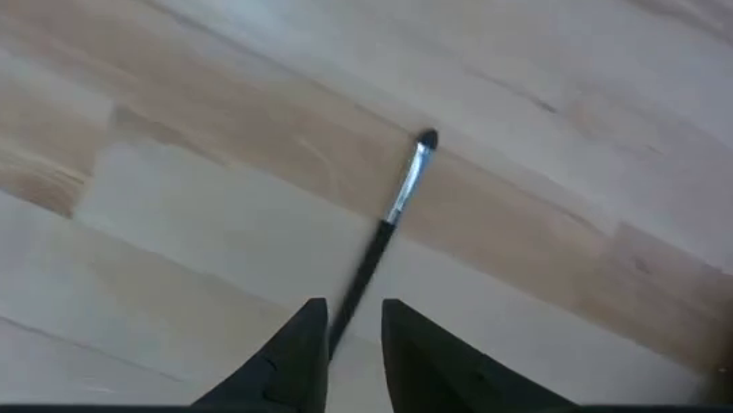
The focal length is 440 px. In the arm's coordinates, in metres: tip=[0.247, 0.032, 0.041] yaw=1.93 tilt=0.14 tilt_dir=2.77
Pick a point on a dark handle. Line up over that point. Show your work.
Dark handle: pixel (384, 230)
Spot straight below the gripper: (326, 249)
Offset right in the picture ≈ 0.022 m
Offset up in the picture ≈ 0.007 m
Picture right, in the arm's axes = (cos(yaw), sin(yaw)) = (cos(1.93), sin(1.93)) = (-0.352, 0.936)
Picture up, in the arm's axes = (-sin(yaw), cos(yaw)) = (-0.936, -0.352)
Move = offset right · picture right + offset up · picture up = 0.022 · (-0.352, 0.936) + 0.007 · (-0.936, -0.352) = (-0.014, 0.018) m
Goal = tip + move = (0.247, 0.032) + (-0.014, 0.018) = (0.233, 0.050) m
Distance to move = √((-0.014)² + 0.018²) = 0.023 m
Lined up to begin with (within 0.02 m)? 0.023 ≥ 0.02, so no
